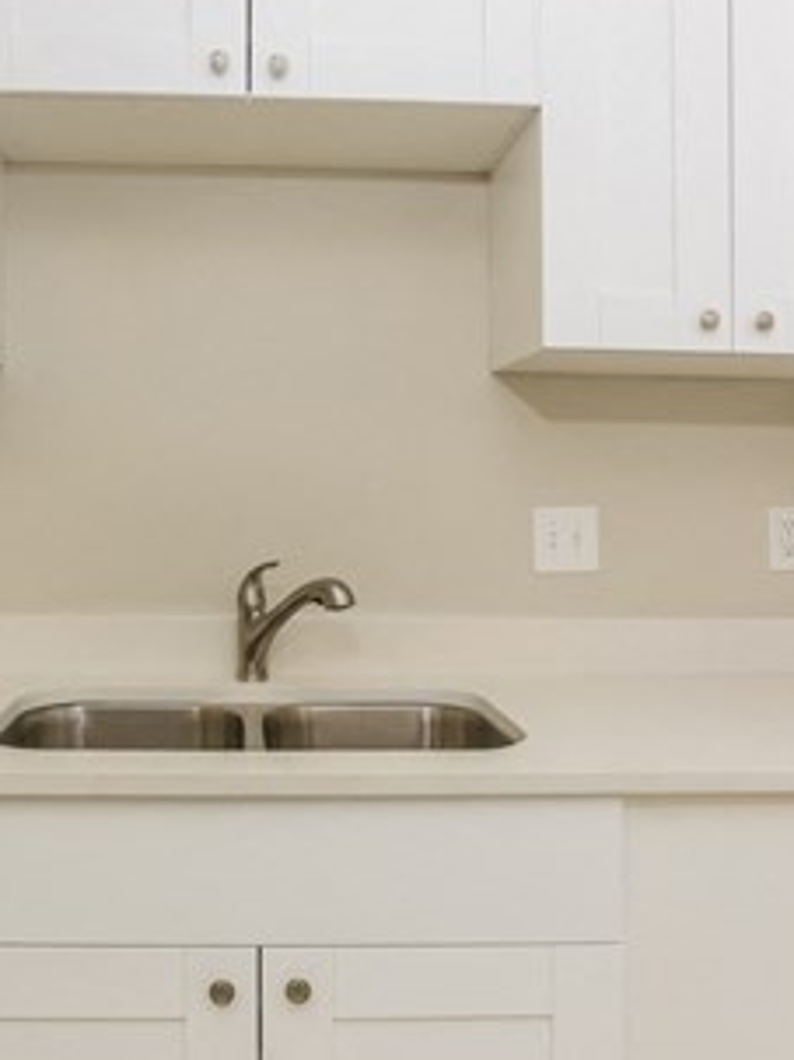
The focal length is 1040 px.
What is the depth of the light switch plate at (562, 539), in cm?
191.3
